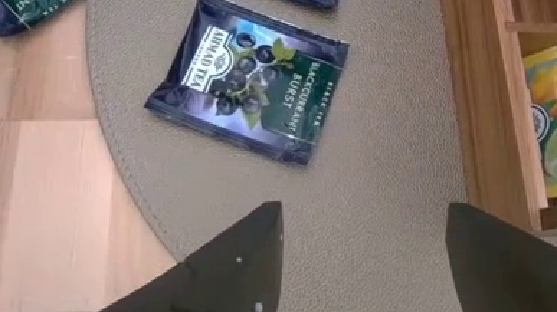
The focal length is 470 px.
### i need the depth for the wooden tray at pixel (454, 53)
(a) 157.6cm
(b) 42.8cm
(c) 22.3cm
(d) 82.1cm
c

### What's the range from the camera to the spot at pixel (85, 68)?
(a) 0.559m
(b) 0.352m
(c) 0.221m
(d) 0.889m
c

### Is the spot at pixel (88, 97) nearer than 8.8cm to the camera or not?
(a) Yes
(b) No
b

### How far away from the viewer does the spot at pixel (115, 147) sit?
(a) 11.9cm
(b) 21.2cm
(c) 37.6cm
b

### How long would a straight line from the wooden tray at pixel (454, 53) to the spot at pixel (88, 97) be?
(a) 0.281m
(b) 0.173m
b

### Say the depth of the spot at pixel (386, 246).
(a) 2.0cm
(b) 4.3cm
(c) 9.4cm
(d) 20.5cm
d

